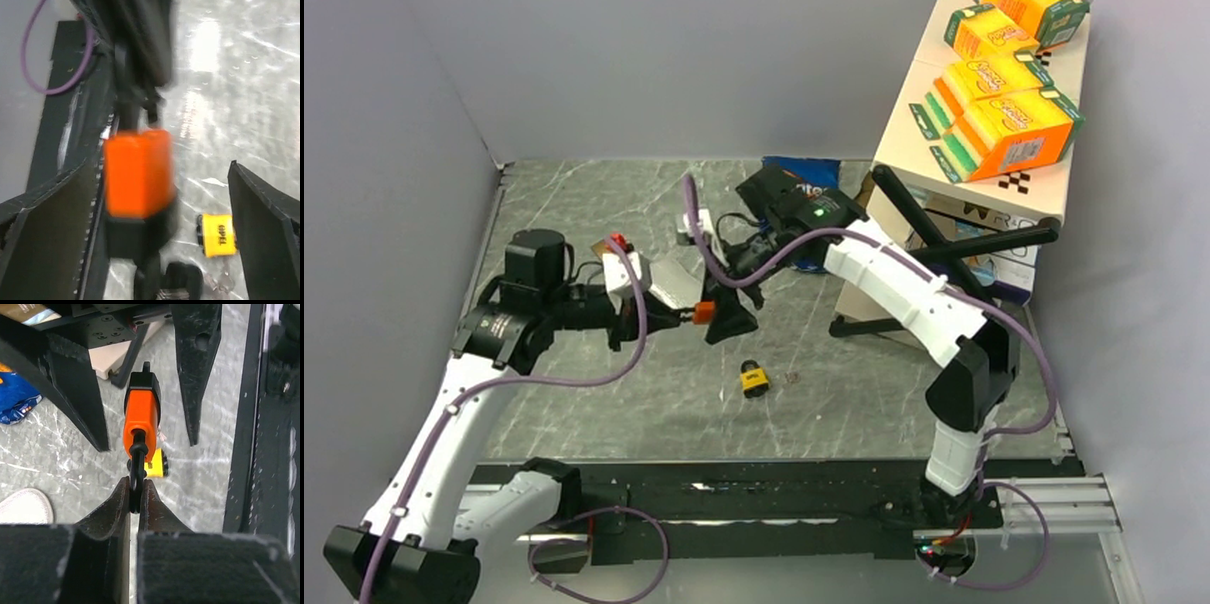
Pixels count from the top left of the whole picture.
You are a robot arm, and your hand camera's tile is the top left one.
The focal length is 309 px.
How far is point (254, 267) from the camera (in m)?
0.104
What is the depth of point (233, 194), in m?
0.137
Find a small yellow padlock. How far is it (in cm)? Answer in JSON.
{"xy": [217, 234], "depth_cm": 34.7}
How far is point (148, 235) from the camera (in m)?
0.101
